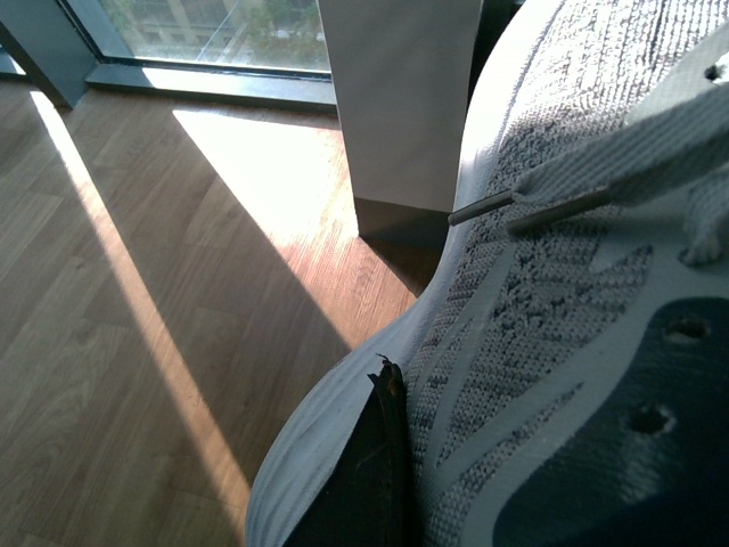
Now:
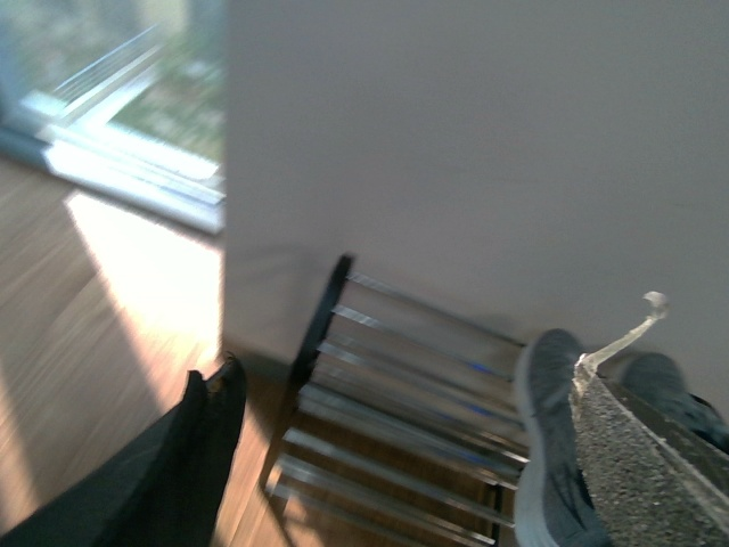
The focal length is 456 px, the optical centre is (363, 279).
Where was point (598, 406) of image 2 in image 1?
on the gripper
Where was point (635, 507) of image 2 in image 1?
on the gripper
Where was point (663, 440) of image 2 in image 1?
on the gripper
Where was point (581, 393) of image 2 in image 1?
on the gripper
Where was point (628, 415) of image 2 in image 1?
on the gripper
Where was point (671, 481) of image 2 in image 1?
on the gripper
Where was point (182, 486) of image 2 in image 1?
on the gripper
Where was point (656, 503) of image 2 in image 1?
on the gripper
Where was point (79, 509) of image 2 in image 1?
on the gripper
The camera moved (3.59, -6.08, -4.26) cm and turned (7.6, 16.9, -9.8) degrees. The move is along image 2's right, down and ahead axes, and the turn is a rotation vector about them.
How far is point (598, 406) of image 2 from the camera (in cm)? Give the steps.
Match in image 1: it moves with the camera, so can't triangulate
Depth ≈ 8.6 cm
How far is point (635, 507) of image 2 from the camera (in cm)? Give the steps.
Match in image 1: it moves with the camera, so can't triangulate
Depth ≈ 7.8 cm
